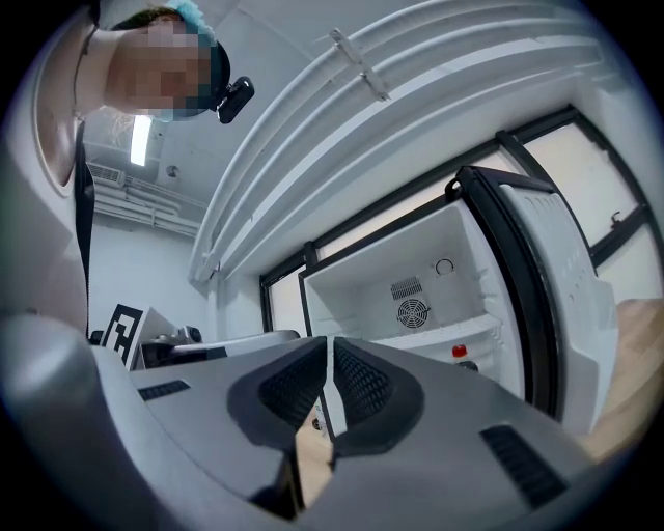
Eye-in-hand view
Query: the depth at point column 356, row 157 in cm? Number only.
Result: 88.0
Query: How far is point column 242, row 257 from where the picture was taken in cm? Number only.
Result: 174.5
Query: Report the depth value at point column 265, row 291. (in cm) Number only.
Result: 178.9
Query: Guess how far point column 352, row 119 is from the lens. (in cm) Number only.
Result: 69.3
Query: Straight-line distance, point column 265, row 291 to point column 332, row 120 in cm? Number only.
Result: 178.6
